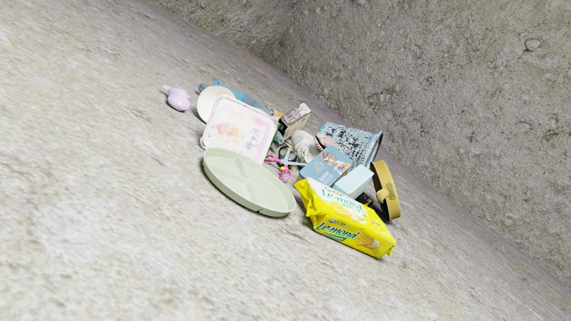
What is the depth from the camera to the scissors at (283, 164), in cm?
110.4
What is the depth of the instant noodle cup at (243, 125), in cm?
99.6
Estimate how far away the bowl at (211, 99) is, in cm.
113.7
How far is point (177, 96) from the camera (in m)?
1.081
